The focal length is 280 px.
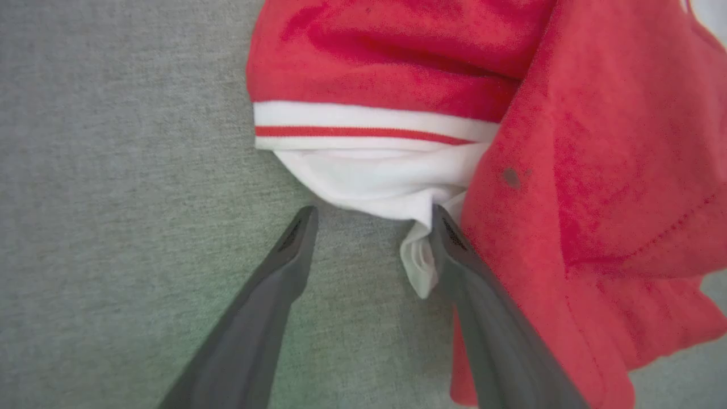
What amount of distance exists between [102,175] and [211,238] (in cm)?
4.2

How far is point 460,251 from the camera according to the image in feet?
0.274

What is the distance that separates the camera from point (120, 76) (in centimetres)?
9.6

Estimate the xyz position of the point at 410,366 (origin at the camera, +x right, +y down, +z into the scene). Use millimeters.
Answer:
(18, 66, 105)

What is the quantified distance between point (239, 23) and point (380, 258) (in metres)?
0.106

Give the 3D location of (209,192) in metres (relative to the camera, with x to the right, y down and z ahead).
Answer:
(-0.054, -0.001, 0.096)

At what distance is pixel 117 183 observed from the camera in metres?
0.092

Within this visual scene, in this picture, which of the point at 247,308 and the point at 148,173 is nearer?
the point at 247,308

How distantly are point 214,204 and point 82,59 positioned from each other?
7.2 cm

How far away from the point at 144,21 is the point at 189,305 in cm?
10.6

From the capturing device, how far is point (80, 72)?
0.307 ft

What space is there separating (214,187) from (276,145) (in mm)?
27

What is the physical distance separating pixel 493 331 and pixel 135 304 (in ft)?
0.358

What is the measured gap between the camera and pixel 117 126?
0.094 m

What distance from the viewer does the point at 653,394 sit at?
12.8cm

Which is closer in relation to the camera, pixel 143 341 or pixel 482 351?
pixel 482 351

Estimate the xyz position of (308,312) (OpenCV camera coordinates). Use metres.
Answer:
(-0.020, 0.042, 0.099)

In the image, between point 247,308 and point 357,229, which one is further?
point 357,229

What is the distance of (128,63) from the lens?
97 millimetres

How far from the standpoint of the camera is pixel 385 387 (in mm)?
103

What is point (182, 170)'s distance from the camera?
0.096 meters
